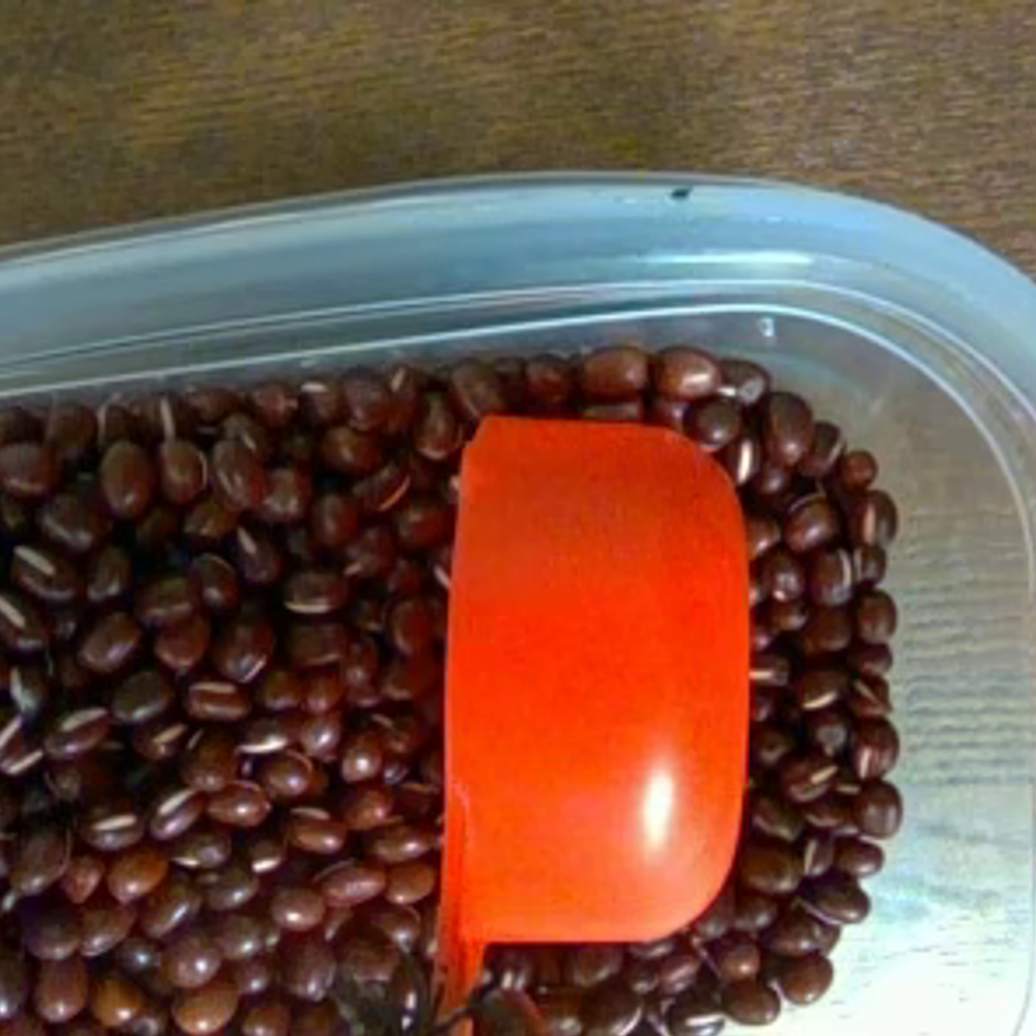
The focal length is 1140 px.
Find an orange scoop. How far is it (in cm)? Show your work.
Position in the image: (596, 624)
Opposite edges: (590, 940), (604, 425)
Apparent span = sqrt((604 - 590)^2 + (940 - 425)^2) = 515 px
Physical span ≈ 5.3 cm
Distance = focal length * physical span / apparent span = 1140 * 5.3 / 515 = 11.7 cm
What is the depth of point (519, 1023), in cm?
8.4
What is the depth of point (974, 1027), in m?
0.192
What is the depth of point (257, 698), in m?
0.122
